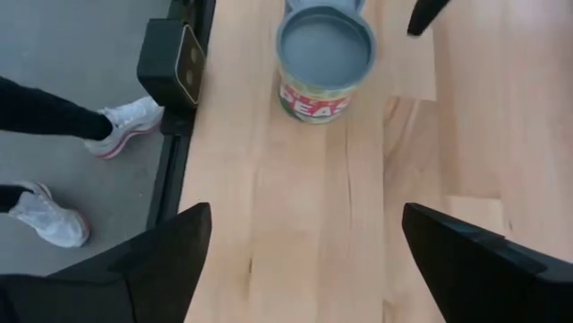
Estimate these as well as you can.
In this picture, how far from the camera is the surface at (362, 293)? 20 cm.
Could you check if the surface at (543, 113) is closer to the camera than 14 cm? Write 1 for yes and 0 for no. 0
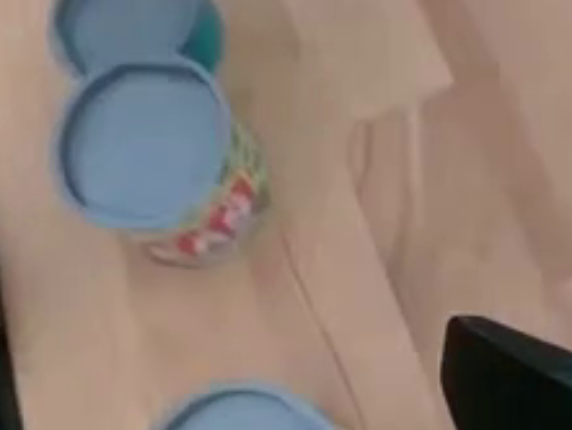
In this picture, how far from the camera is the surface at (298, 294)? 31 cm.
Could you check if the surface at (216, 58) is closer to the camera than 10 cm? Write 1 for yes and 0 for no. 0
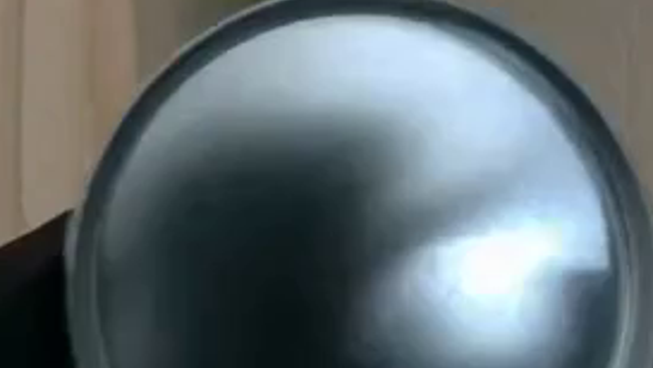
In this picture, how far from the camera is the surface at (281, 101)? 9 cm.
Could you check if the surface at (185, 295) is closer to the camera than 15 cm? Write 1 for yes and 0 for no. 1
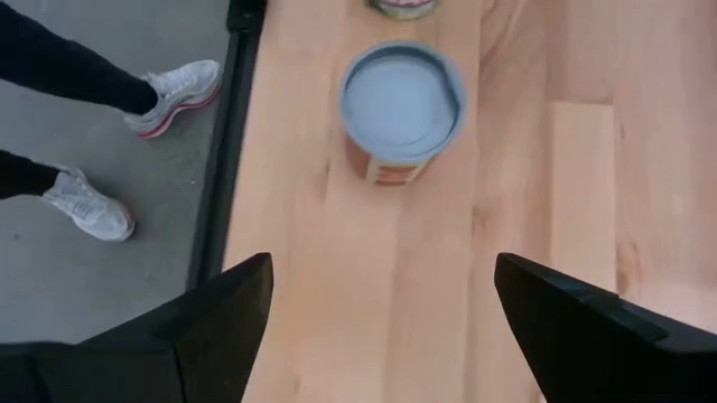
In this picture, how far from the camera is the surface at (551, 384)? 8 cm.
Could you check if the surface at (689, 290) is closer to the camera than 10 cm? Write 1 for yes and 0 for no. 0
